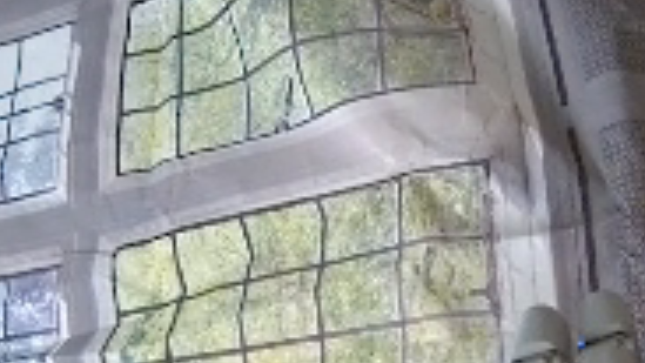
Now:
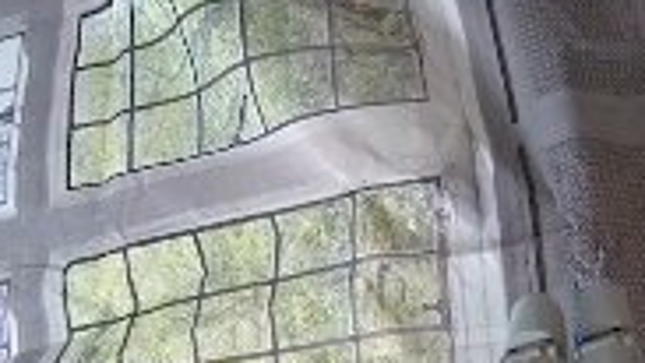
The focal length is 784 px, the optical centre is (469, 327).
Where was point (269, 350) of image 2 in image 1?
[315, 335]
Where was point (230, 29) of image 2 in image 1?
[278, 13]
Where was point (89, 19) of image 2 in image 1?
[140, 6]
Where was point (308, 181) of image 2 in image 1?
[355, 165]
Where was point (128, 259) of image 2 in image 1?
[175, 244]
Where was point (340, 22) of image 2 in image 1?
[387, 5]
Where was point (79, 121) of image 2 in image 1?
[128, 107]
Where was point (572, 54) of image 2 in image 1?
[624, 35]
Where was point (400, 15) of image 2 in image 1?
out of view
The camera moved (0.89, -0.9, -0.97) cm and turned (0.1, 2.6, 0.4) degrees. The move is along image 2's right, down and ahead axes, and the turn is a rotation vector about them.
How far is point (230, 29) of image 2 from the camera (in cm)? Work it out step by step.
Same point in image 1: (278, 13)
Lens distortion: small, but non-square pixels can throw off triangulation
Depth ~ 62.9 cm
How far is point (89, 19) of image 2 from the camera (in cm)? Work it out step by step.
Same point in image 1: (140, 6)
Lens distortion: small, but non-square pixels can throw off triangulation
Depth ~ 72.8 cm
